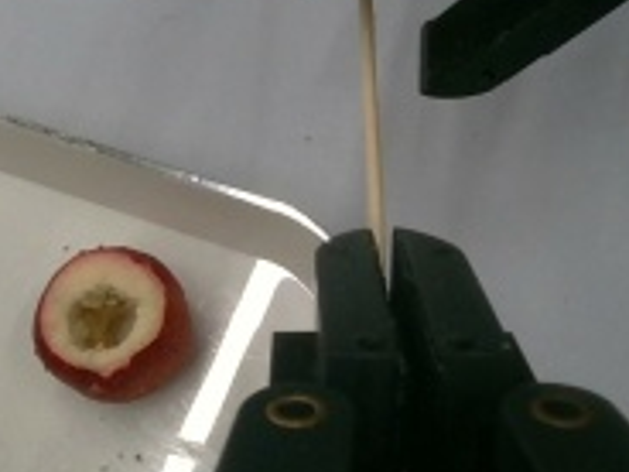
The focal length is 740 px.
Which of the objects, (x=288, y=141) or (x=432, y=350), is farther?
(x=288, y=141)

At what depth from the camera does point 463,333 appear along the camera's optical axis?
7.8 cm

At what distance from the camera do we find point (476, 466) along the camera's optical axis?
7.3cm

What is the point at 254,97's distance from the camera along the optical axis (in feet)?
0.603

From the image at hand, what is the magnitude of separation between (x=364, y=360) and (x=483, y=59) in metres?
0.075

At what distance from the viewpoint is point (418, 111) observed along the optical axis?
0.181m

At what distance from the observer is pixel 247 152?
0.179 meters

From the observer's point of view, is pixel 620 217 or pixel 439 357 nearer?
pixel 439 357

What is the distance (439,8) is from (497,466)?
14.5 cm

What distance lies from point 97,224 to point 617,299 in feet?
0.387

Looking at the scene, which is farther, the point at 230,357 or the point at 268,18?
the point at 268,18

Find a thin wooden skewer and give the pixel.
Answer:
[370, 97]

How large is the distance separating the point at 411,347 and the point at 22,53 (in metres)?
0.151

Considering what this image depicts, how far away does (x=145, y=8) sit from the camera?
7.65 inches

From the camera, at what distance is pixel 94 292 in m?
0.145

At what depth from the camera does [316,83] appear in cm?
18.4

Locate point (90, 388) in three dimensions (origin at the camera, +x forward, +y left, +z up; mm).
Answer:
(140, 43, -29)

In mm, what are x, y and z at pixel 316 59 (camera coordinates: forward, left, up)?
(187, 0, 44)
